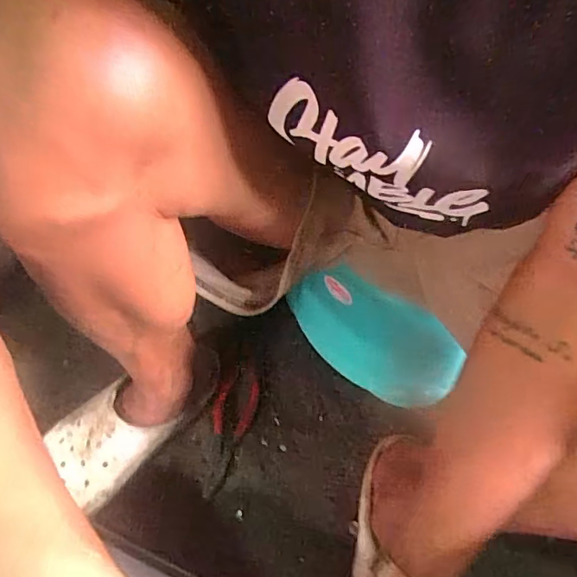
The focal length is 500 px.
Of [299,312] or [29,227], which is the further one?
[299,312]

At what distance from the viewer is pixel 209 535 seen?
0.541 m

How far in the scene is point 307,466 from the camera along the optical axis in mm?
604

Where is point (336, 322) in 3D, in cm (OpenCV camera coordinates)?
(6.4, 4.5, 66.7)

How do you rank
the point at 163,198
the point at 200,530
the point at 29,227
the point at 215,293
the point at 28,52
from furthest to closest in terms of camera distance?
1. the point at 200,530
2. the point at 215,293
3. the point at 163,198
4. the point at 29,227
5. the point at 28,52

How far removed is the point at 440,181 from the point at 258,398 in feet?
1.498

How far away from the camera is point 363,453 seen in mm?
609

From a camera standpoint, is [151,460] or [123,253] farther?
[151,460]

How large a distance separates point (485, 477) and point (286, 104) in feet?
0.861

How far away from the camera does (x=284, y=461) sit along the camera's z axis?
0.605 m

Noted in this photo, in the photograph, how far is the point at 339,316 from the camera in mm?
663

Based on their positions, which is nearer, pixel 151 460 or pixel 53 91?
pixel 53 91

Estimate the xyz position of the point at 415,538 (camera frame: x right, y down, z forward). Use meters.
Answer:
(0.087, 0.172, 0.344)

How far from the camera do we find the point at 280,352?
687 millimetres

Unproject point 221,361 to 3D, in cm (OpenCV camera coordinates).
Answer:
(-8.9, 9.7, 66.7)

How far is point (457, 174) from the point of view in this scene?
24.5cm

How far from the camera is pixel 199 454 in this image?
0.593 m

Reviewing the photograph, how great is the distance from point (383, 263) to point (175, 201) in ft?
0.869

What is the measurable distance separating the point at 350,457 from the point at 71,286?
42.2 cm

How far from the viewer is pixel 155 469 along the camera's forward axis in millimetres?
568

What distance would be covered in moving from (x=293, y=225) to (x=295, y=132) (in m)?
0.150

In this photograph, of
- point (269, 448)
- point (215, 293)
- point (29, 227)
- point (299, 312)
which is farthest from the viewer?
point (299, 312)

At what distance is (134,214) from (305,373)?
1.476 ft
